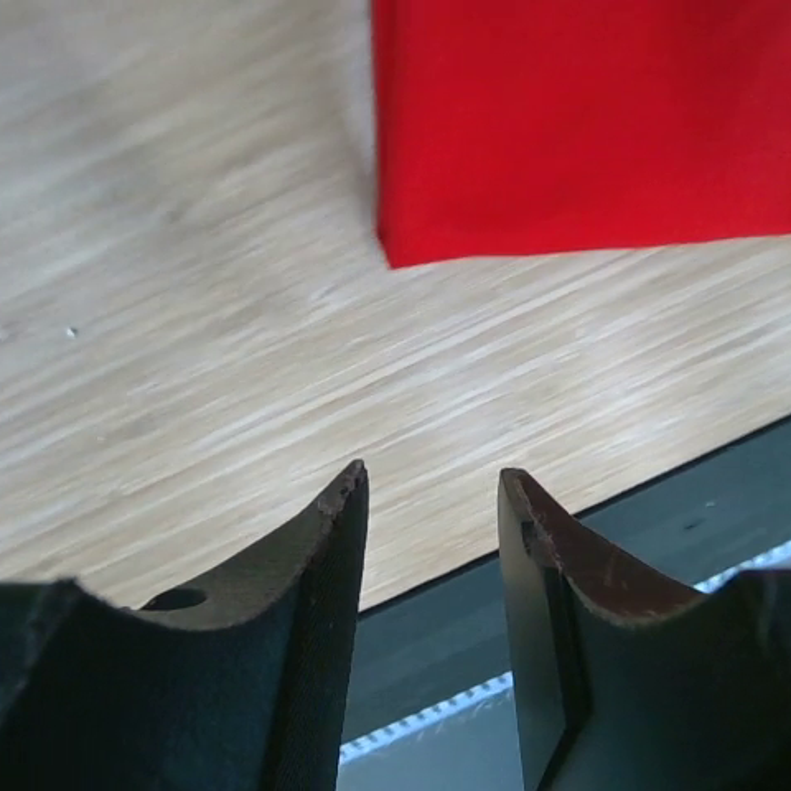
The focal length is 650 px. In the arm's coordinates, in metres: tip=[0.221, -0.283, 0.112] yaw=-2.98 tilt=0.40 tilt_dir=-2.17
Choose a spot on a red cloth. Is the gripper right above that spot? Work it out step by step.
Red cloth: pixel (546, 124)
Where the gripper would land: (360, 300)
Offset right in the image ≈ 0.061 m
Offset up in the image ≈ 0.057 m
Image right, in the arm's axes = (cos(yaw), sin(yaw)) = (cos(-2.98), sin(-2.98)) = (-0.987, -0.161)
Image up, in the arm's axes = (-sin(yaw), cos(yaw)) = (0.161, -0.987)
Move = offset right × image right + offset up × image up = 0.061 × (-0.987, -0.161) + 0.057 × (0.161, -0.987) = (-0.051, -0.066) m
New position = tip + move = (0.221, -0.283) + (-0.051, -0.066) = (0.170, -0.349) m
Distance to move = √((-0.051)² + (-0.066)²) = 0.083 m
Lined up (within 0.02 m)? 0.083 ≥ 0.02, so no
